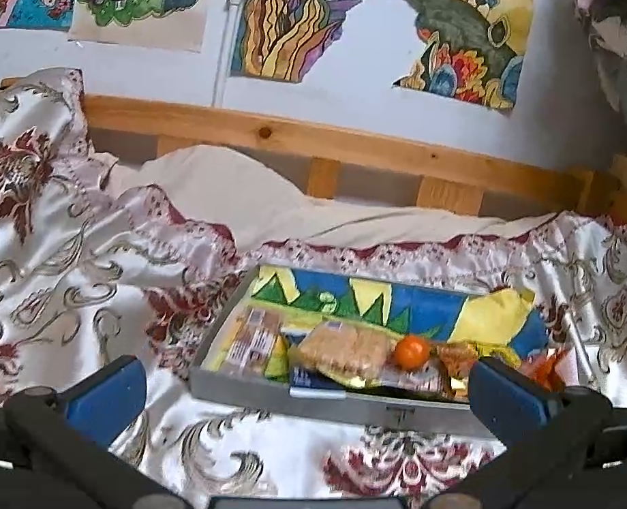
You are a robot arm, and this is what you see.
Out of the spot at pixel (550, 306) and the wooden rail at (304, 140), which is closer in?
spot at pixel (550, 306)
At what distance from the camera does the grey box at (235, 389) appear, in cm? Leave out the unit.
41.9
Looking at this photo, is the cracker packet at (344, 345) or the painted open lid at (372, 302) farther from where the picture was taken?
painted open lid
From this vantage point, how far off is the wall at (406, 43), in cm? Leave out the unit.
82.8
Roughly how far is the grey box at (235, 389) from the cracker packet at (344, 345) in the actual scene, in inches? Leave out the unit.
4.2
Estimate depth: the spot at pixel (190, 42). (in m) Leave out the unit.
0.807
